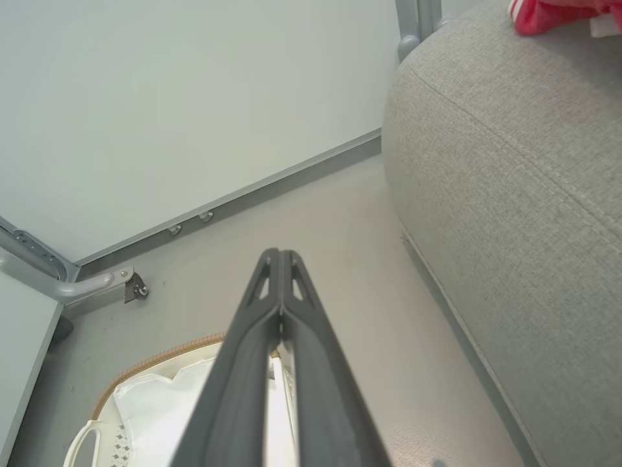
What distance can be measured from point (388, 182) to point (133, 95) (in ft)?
1.594

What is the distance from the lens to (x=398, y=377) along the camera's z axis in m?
0.469

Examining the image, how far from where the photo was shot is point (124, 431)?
427 millimetres

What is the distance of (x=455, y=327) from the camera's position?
49.1 centimetres

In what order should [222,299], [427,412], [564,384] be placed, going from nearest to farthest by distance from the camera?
[564,384]
[427,412]
[222,299]

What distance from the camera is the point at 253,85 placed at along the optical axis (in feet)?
1.956

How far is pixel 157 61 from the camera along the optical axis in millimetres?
525

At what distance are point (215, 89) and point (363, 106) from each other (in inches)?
12.01

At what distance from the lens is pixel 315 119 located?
67.4cm

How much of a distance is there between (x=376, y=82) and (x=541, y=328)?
0.563 m

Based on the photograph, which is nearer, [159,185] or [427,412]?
[427,412]

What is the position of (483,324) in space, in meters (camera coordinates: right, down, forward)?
(0.154, 0.082, 0.304)

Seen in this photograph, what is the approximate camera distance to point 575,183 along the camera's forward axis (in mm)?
197

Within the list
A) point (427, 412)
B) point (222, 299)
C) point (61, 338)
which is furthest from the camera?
point (61, 338)

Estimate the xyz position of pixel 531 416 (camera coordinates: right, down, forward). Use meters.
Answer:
(0.180, 0.150, 0.276)

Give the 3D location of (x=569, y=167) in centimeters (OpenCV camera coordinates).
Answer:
(15.1, -3.9, 20.2)

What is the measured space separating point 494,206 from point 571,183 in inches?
1.93

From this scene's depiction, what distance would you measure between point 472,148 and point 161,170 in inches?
24.40

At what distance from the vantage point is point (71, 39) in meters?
0.466

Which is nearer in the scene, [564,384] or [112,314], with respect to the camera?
[564,384]

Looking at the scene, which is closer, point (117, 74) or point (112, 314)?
point (117, 74)

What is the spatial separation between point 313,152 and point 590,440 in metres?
0.632

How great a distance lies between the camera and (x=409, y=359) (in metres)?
0.480
